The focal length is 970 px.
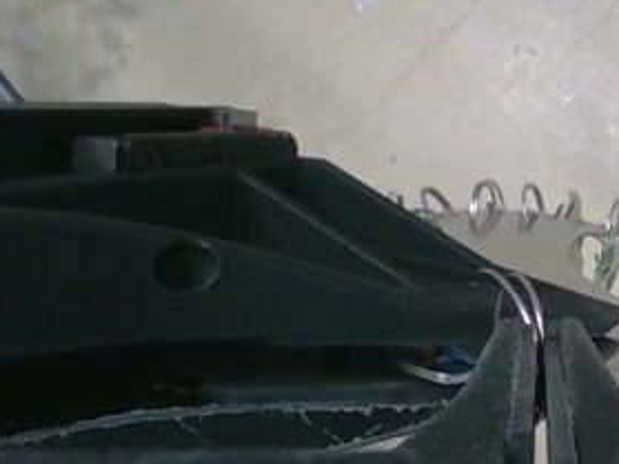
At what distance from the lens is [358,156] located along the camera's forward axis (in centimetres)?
50.0

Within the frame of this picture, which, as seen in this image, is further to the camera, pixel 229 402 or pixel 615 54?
pixel 615 54

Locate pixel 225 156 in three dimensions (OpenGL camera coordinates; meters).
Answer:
(-0.016, 0.015, -0.201)

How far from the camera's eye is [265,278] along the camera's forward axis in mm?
162

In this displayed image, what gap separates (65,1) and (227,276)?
478mm

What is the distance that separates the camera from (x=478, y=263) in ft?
0.638

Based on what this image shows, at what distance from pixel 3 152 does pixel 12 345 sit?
1.69 inches

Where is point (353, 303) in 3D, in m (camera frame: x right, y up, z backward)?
(0.008, -0.012, -0.166)

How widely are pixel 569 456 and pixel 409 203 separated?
40.2 cm

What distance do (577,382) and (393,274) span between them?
3.18 inches

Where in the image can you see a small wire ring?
(518, 298)

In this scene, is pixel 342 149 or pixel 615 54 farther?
pixel 342 149

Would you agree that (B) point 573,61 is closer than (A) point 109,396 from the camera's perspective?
No

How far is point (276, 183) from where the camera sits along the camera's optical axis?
206 millimetres

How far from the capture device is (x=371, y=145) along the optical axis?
0.497m

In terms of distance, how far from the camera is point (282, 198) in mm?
194

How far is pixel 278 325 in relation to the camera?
16.4cm

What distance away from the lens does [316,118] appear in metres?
0.514
